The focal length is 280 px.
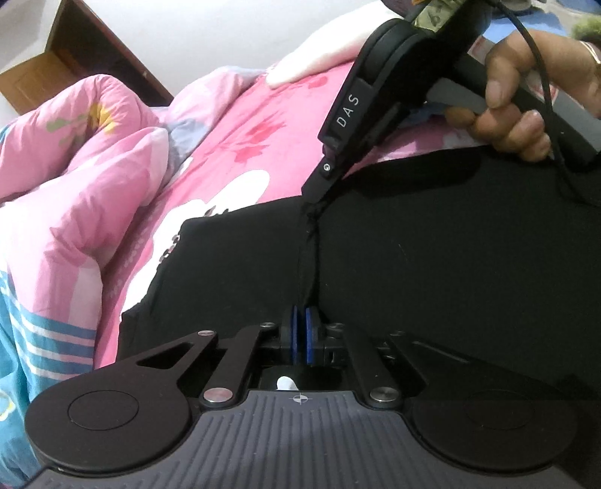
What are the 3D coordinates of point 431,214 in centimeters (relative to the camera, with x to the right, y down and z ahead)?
(7.2, -1.7, 14.3)

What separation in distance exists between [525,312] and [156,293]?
1.002 feet

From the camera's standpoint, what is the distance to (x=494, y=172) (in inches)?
5.14

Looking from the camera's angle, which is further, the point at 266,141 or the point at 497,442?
the point at 266,141

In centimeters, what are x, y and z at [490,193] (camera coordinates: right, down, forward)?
(10.3, -2.9, 12.7)

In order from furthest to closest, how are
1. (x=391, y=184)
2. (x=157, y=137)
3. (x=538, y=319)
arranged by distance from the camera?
(x=157, y=137) > (x=391, y=184) > (x=538, y=319)

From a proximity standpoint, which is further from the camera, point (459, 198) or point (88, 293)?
point (88, 293)

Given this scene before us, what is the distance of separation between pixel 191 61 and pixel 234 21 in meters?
0.407

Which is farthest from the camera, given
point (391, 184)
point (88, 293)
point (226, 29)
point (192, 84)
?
point (226, 29)

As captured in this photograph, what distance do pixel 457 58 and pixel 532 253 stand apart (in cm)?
11.0

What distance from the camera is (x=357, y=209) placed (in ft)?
0.583

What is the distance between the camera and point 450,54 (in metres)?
0.105

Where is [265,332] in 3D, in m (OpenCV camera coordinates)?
(-0.014, 0.033, 0.102)

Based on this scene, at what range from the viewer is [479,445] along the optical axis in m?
0.036

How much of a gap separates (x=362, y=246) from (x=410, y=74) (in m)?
0.098

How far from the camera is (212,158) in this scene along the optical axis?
0.426 m

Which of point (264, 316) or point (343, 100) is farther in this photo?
point (264, 316)

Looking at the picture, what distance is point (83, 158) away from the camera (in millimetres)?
443

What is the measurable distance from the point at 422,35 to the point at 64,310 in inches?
16.19

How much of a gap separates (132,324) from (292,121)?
0.316 meters

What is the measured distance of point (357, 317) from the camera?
138 mm

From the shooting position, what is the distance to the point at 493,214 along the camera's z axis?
0.120 metres

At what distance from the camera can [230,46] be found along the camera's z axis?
118.0cm
